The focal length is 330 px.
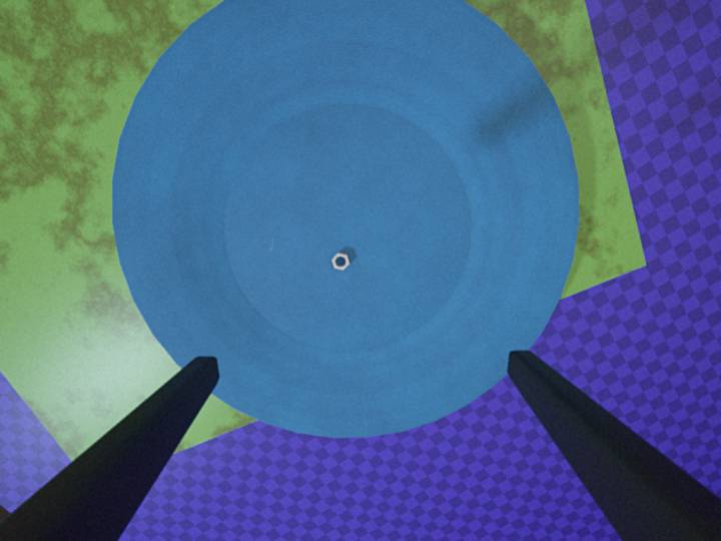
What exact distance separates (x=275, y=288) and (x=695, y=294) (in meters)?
0.281

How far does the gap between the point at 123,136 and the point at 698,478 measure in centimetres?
46.5

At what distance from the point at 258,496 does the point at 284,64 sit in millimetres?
301

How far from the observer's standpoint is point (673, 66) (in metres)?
0.187

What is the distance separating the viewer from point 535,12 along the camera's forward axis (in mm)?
179

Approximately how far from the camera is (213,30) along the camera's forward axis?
16.3 cm

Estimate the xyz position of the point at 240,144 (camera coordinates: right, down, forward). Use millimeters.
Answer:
(-69, -72, 188)

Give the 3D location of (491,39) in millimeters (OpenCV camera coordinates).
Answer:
(66, -117, 165)

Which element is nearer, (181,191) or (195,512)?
(181,191)

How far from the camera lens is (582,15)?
18.0 centimetres

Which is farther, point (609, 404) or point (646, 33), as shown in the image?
point (609, 404)

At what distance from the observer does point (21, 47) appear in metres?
0.180

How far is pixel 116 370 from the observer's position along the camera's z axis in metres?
0.228

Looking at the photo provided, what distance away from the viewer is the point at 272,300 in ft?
0.697

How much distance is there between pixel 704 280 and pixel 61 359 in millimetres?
440

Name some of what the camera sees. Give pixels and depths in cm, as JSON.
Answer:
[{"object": "plate", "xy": [362, 175], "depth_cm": 19.5}, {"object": "nut", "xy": [337, 265], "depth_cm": 20.3}]

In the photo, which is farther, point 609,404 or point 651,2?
point 609,404

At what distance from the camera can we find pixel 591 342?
0.228 m
